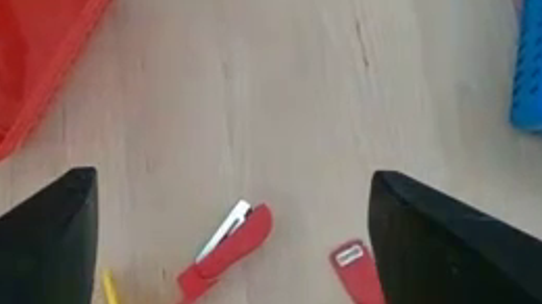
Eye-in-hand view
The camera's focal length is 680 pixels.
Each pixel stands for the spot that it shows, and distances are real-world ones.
A straight line from the spot at pixel 322,86 to the spot at pixel 355,142 would be 1.2 inches long.
Measured from the camera, the spot at pixel 30,240 is 3.0 inches away.
Judging by eye, the spot at pixel 395,148 is 12.3 inches from the camera.
The spot at pixel 322,86 has a depth from the camera of 12.4 inches.
The distance between the lens and the spot at pixel 534,123 is 11.2 inches.
